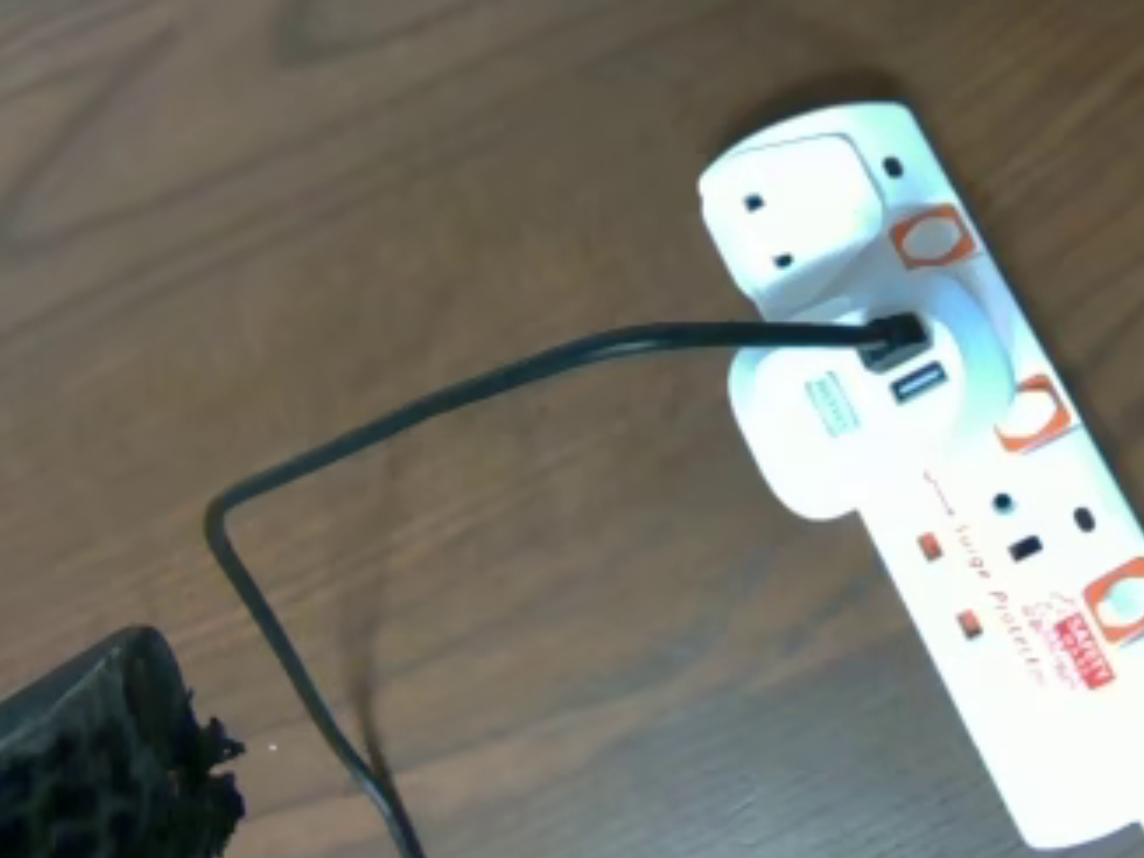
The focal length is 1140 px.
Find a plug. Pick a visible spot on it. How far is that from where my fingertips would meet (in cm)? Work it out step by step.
Where the fingertips would meet: pixel (715, 692), depth ≈ 9.5 cm
Plug: pixel (855, 418), depth ≈ 28.5 cm
Forward = object depth - fingertip depth = 28.5 - 9.5 = 19.0 cm
Right of the fingertips ≈ 3.5 cm
Down from the fingertips ≈ 0.1 cm
Distance = √(forward² + right² + down²) = √(19.0² + 3.5² + 0.1²) = 19.3 cm
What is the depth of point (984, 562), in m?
0.303
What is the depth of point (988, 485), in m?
0.305
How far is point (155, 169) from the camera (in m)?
0.397
